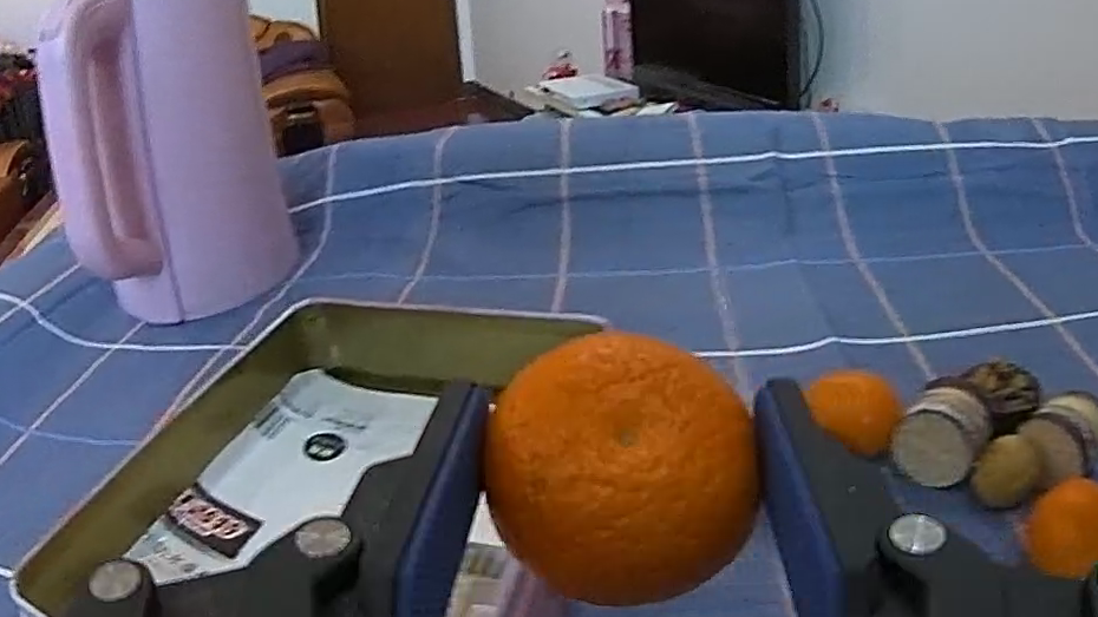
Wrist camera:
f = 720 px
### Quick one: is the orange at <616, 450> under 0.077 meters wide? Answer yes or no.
yes

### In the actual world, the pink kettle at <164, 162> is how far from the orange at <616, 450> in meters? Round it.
0.37 meters

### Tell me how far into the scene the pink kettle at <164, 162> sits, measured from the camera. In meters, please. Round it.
0.35 meters

